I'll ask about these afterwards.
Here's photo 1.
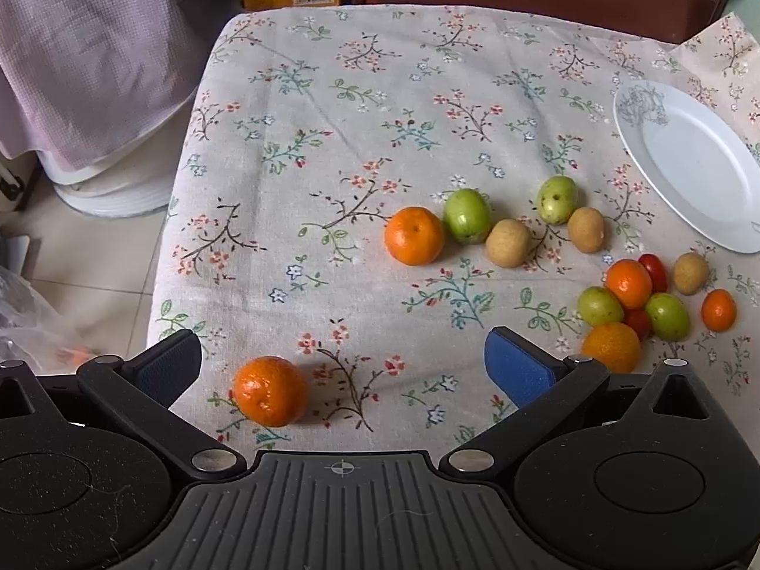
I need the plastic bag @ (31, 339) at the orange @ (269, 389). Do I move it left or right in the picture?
Right.
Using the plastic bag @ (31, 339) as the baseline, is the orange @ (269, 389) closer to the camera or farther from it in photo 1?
Closer.
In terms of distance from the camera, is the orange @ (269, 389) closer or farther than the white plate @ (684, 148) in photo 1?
Closer.
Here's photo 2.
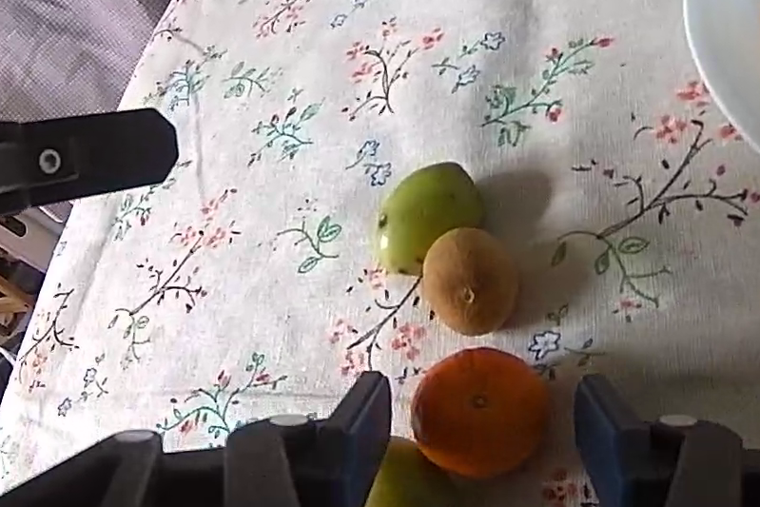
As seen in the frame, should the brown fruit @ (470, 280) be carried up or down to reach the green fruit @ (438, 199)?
Up.
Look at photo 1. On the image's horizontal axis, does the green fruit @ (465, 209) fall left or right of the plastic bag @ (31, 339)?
Right.
